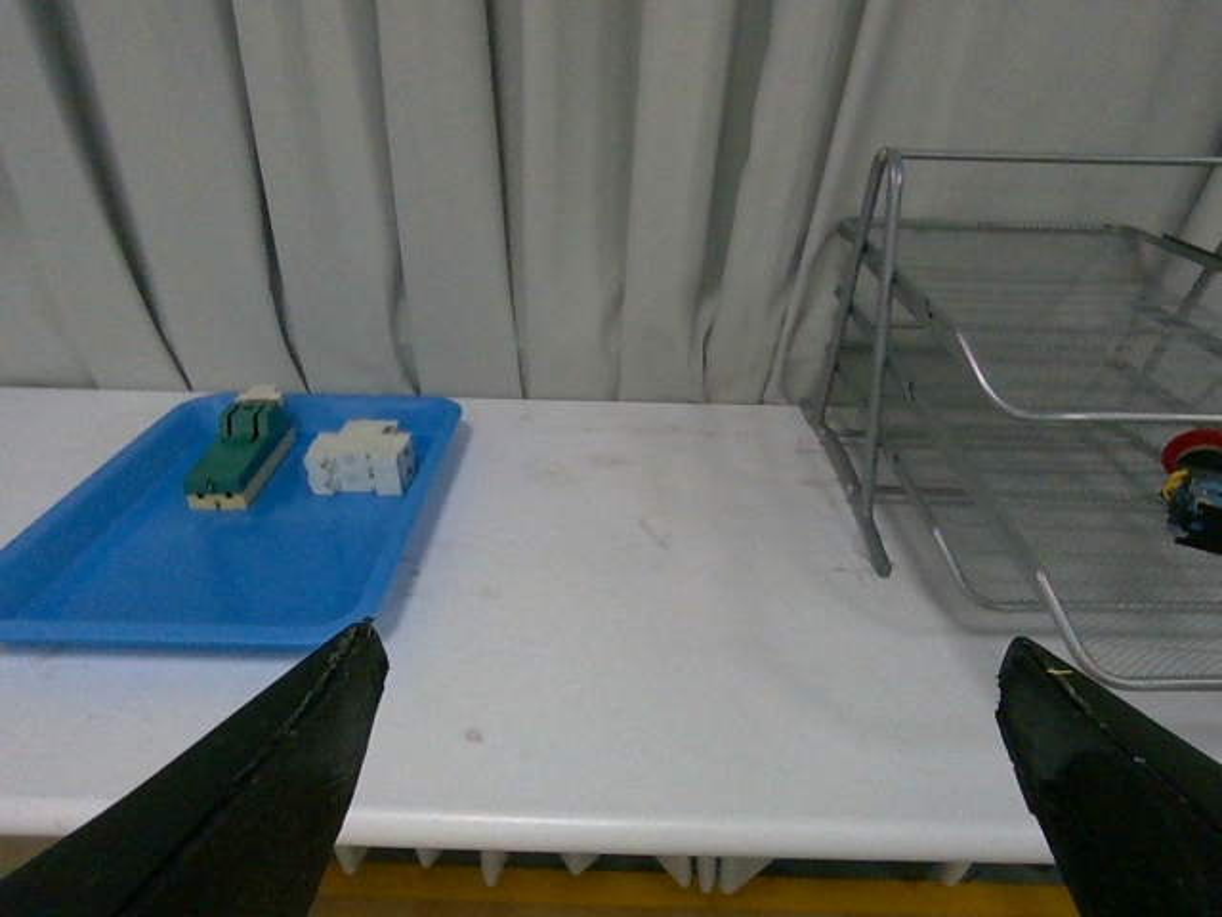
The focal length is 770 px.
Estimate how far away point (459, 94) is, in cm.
59.7
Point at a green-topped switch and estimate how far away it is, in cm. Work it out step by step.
Location: (237, 451)
Opposite edges: (216, 439), (271, 474)
Size in pixels = sqrt((271 - 216)^2 + (474 - 439)^2) = 65 px
Physical size ≈ 5.4 cm
Depth = focal length * physical size / size in pixels = 770 * 5.4 / 65 = 64.0 cm
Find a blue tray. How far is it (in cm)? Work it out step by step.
Location: (115, 572)
Opposite edges: (39, 520), (415, 525)
Size in pixels = sqrt((415 - 39)^2 + (525 - 520)^2) = 376 px
Physical size ≈ 26.3 cm
Depth = focal length * physical size / size in pixels = 770 * 26.3 / 376 = 53.9 cm
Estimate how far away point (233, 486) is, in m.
0.583
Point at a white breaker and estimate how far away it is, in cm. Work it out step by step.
Location: (361, 459)
Opposite edges: (304, 457), (415, 457)
Size in pixels = 415 - 304 = 111 px
Physical size ≈ 8.5 cm
Depth = focal length * physical size / size in pixels = 770 * 8.5 / 111 = 59.0 cm
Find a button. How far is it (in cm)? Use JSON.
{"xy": [1194, 478], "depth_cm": 41.1}
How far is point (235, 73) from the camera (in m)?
0.598
